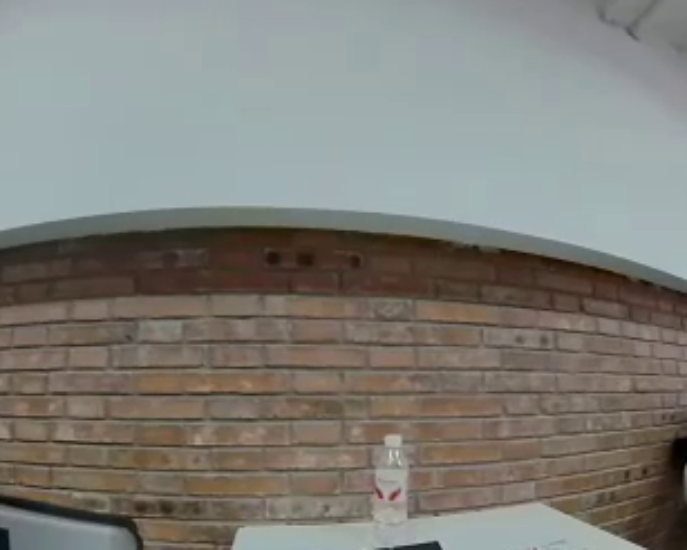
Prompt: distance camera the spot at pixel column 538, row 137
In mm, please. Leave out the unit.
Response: 923

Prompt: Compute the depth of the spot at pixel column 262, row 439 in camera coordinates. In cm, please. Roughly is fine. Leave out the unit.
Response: 67

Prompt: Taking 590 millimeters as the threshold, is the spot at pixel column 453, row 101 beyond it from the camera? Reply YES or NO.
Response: YES.

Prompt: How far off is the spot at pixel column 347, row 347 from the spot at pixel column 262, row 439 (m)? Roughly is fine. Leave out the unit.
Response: 0.29

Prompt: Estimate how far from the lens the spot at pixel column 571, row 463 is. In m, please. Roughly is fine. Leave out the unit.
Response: 0.79

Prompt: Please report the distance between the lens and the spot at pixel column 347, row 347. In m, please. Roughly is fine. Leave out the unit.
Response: 0.78

